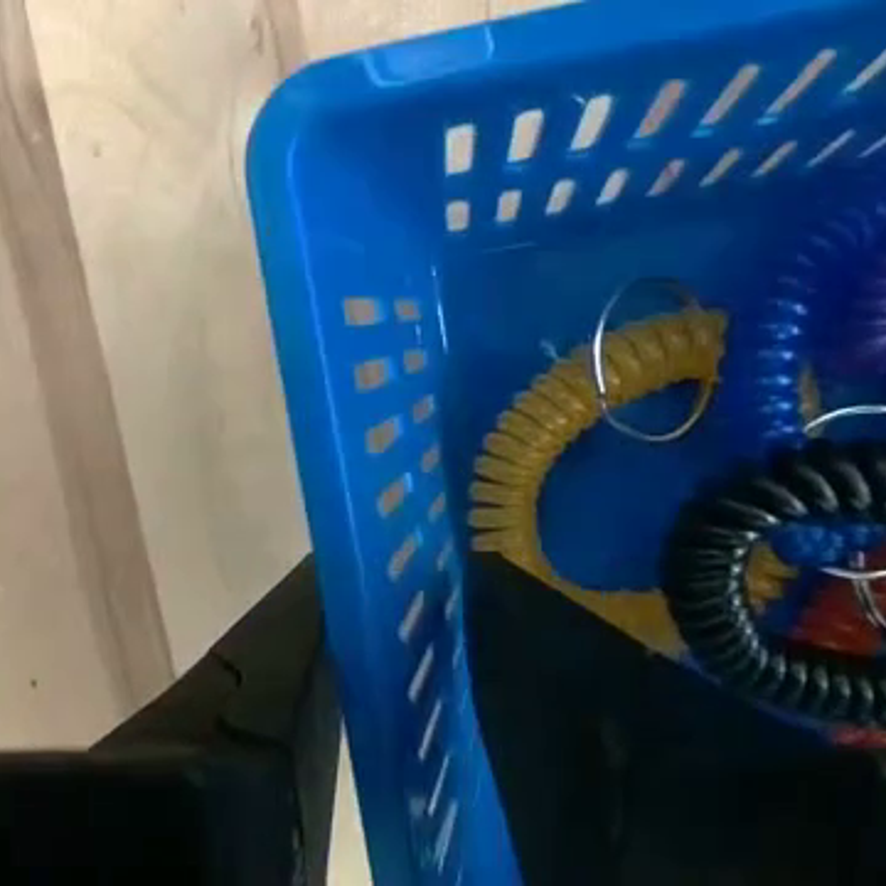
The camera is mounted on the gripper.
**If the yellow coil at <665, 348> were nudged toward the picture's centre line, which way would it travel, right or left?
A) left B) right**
A

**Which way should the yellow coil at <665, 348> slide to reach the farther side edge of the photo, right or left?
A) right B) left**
B

